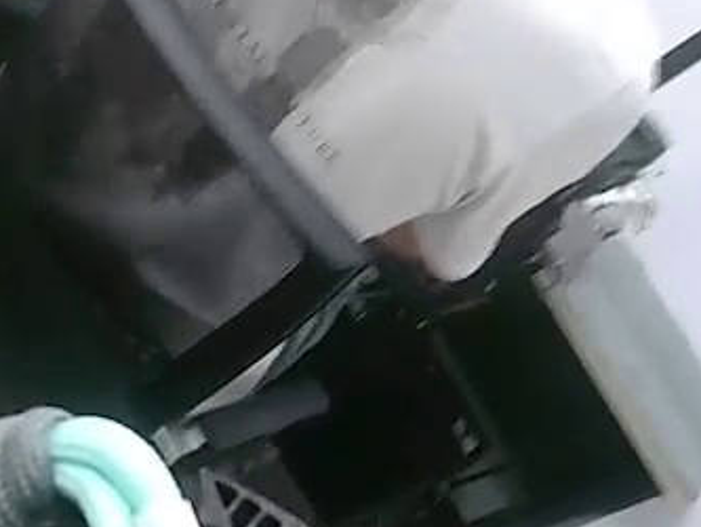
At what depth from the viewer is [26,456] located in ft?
0.369

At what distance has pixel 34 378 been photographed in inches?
21.16

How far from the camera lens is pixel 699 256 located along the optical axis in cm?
167.5

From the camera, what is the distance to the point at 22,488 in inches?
4.39

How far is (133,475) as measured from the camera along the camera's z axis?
11.0cm

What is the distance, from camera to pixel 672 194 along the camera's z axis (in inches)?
66.42
